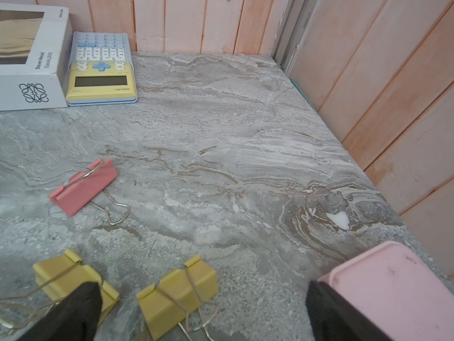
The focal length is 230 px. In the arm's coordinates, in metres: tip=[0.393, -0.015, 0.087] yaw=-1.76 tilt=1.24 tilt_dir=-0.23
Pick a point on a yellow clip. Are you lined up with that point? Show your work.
Yellow clip: at (178, 294)
Going straight down, the gripper lands at: (193, 333)
Gap right in the image ≈ -0.012 m
Gap up in the image ≈ 0.016 m
Image right, in the arm's axes = (cos(yaw), sin(yaw)) = (cos(-1.76), sin(-1.76)) = (-0.188, -0.982)
Image up, in the arm's axes = (-sin(yaw), cos(yaw)) = (0.982, -0.188)
Move = gap right × image right + gap up × image up = -0.012 × (-0.188, -0.982) + 0.016 × (0.982, -0.188) = (0.018, 0.009) m
New position = tip + move = (0.393, -0.015) + (0.018, 0.009) = (0.411, -0.006) m
Length of the move = √(0.018² + 0.009²) = 0.02012 m
Lined up (within 0.02 m)? 0.02012 ≥ 0.02, so no
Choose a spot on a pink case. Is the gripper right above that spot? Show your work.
Pink case: at (403, 301)
Going straight down, the gripper lands at: (193, 333)
Gap right in the image ≈ 0.139 m
Gap up in the image ≈ 0.017 m
Image right, in the arm's axes = (cos(yaw), sin(yaw)) = (cos(-1.76), sin(-1.76)) = (-0.188, -0.982)
Image up, in the arm's axes = (-sin(yaw), cos(yaw)) = (0.982, -0.188)
Move = gap right × image right + gap up × image up = 0.139 × (-0.188, -0.982) + 0.017 × (0.982, -0.188) = (-0.009, -0.140) m
New position = tip + move = (0.393, -0.015) + (-0.009, -0.140) = (0.384, -0.155) m
Length of the move = √((-0.009)² + (-0.140)²) = 0.140 m
Lined up (within 0.02 m)? 0.140 ≥ 0.02, so no
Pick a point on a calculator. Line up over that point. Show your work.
Calculator: at (101, 68)
Going straight down, the gripper lands at: (193, 333)
Gap right in the image ≈ -0.137 m
Gap up in the image ≈ 0.261 m
Image right, in the arm's axes = (cos(yaw), sin(yaw)) = (cos(-1.76), sin(-1.76)) = (-0.188, -0.982)
Image up, in the arm's axes = (-sin(yaw), cos(yaw)) = (0.982, -0.188)
Move = gap right × image right + gap up × image up = -0.137 × (-0.188, -0.982) + 0.261 × (0.982, -0.188) = (0.282, 0.085) m
New position = tip + move = (0.393, -0.015) + (0.282, 0.085) = (0.675, 0.070) m
Length of the move = √(0.282² + 0.085²) = 0.295 m
Already lined up (within 0.02 m)? 0.295 ≥ 0.02, so no
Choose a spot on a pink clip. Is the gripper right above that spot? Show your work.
Pink clip: at (85, 190)
Going straight down, the gripper lands at: (193, 333)
Gap right in the image ≈ -0.097 m
Gap up in the image ≈ 0.088 m
Image right, in the arm's axes = (cos(yaw), sin(yaw)) = (cos(-1.76), sin(-1.76)) = (-0.188, -0.982)
Image up, in the arm's axes = (-sin(yaw), cos(yaw)) = (0.982, -0.188)
Move = gap right × image right + gap up × image up = -0.097 × (-0.188, -0.982) + 0.088 × (0.982, -0.188) = (0.105, 0.079) m
New position = tip + move = (0.393, -0.015) + (0.105, 0.079) = (0.498, 0.064) m
Length of the move = √(0.105² + 0.079²) = 0.131 m
Lined up (within 0.02 m)? 0.131 ≥ 0.02, so no
